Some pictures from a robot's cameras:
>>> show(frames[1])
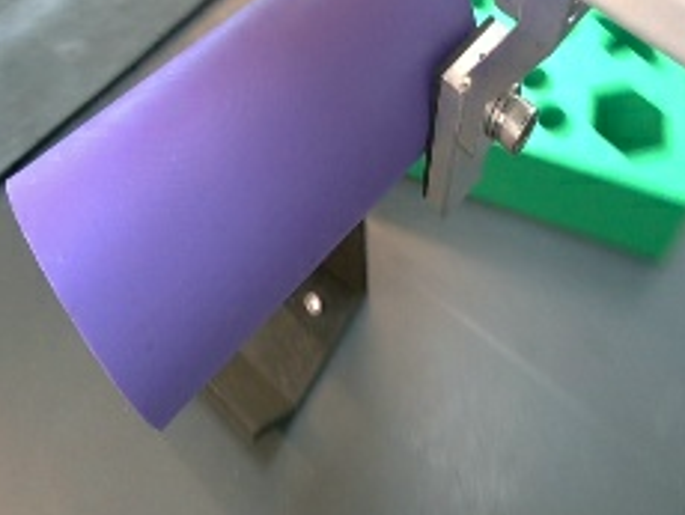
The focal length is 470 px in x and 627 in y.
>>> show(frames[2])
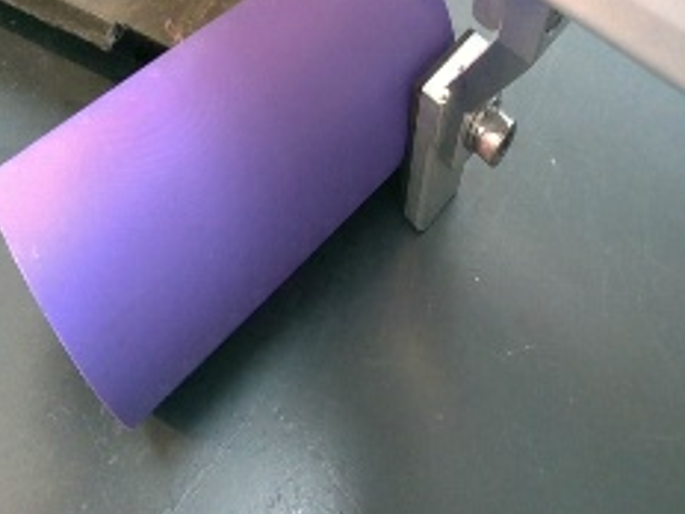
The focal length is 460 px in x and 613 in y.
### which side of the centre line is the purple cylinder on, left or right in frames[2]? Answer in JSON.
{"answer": "left"}

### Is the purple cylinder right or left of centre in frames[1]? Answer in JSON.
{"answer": "left"}

